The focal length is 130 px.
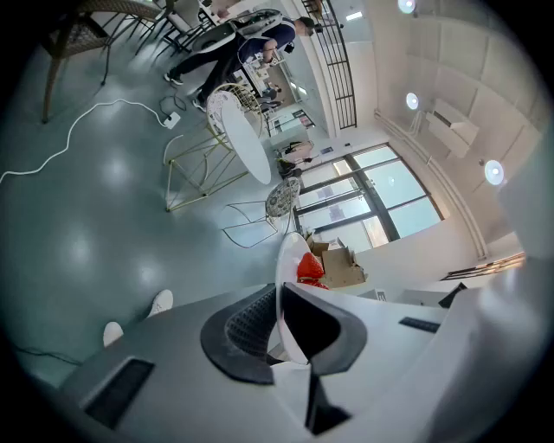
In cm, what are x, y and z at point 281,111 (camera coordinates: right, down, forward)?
(16.2, -561.5, 550.5)

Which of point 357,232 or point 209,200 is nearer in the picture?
point 209,200

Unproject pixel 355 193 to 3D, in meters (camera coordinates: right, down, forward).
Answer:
(2.462, -0.885, 3.792)

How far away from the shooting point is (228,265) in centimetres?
112.4

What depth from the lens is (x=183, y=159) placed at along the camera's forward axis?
0.926 meters

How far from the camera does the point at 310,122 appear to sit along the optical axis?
4784 mm

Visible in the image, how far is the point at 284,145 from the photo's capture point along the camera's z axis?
184.58 inches

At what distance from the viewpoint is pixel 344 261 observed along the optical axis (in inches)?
95.86

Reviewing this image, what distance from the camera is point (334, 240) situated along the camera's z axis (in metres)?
2.775

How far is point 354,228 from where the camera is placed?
348.2cm

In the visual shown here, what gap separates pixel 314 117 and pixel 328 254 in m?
5.768

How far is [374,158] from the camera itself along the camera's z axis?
154.88 inches

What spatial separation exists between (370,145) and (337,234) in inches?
152.88

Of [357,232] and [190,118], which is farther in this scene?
[357,232]

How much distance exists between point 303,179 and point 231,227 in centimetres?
399.9

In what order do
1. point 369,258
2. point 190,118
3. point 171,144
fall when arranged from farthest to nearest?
1. point 369,258
2. point 190,118
3. point 171,144

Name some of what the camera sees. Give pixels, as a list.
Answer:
- strawberries (310, 267)
- plate (290, 260)

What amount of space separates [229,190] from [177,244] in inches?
36.05
